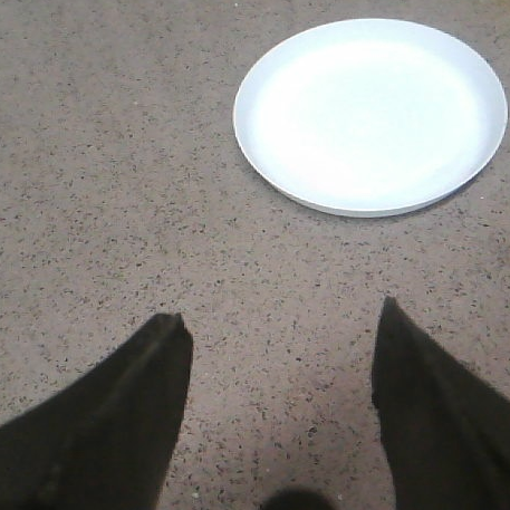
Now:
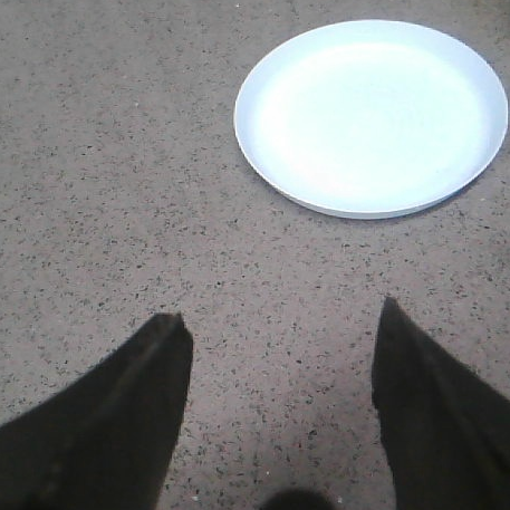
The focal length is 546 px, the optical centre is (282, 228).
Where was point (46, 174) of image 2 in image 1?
[45, 173]
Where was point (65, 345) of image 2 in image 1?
[65, 343]
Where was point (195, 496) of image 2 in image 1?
[196, 493]
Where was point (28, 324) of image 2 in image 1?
[28, 322]
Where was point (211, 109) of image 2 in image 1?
[210, 108]
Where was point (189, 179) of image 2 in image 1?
[188, 177]
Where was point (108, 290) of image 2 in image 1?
[108, 289]
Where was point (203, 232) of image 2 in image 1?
[203, 231]
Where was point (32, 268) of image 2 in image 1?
[32, 266]
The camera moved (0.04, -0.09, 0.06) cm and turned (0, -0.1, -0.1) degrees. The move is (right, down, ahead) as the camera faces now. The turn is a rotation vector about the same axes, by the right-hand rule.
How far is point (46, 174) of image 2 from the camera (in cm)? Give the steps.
Match in image 1: (45, 173)
Lens distortion: small
Corrected for the turn = (45, 173) rotated by (0, 0.1, 0.1) degrees = (46, 173)
Shift in y = 173 - 174 = -1 px, too small to triangulate
Estimated depth ~ 39.8 cm
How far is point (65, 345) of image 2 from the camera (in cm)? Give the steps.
Match in image 1: (65, 343)
Lens distortion: small
Corrected for the turn = (65, 343) rotated by (0, 0.1, 0.1) degrees = (66, 343)
Shift in y = 343 - 345 = -2 px, too small to triangulate
Estimated depth ~ 31.9 cm
